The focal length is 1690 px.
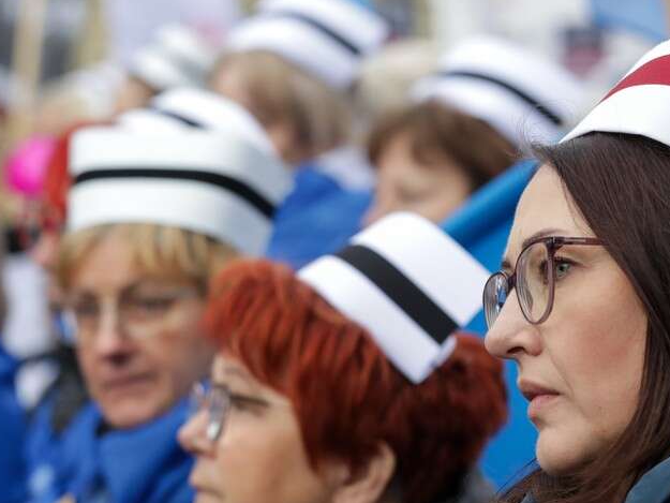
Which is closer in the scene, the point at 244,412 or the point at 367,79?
the point at 244,412

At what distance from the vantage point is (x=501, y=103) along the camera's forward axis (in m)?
5.10

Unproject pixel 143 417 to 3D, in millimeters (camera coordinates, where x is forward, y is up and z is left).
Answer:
(4002, -392, 453)

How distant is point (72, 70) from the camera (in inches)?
434

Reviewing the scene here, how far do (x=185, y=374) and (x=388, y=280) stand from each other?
3.54 feet

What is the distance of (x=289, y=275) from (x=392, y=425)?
348mm

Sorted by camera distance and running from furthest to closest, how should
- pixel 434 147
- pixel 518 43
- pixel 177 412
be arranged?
pixel 518 43, pixel 434 147, pixel 177 412

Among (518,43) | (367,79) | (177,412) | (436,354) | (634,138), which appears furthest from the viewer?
(518,43)

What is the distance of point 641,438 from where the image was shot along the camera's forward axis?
217 centimetres

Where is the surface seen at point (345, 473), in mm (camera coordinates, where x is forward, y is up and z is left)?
(3109, -408, -20)

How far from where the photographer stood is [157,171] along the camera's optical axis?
13.7ft

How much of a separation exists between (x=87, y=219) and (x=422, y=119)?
116 cm

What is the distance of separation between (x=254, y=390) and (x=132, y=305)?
95cm

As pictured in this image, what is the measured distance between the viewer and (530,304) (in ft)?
7.53

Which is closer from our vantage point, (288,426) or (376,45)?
(288,426)

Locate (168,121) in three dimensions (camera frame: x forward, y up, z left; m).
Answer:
(4.44, 0.34, 0.44)

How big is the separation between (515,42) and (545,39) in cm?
21

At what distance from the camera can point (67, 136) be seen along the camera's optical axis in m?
4.66

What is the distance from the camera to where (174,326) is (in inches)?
158

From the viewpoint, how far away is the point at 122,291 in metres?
4.00

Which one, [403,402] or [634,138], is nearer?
[634,138]

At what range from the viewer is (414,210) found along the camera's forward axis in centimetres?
473

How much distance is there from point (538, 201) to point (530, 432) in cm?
138
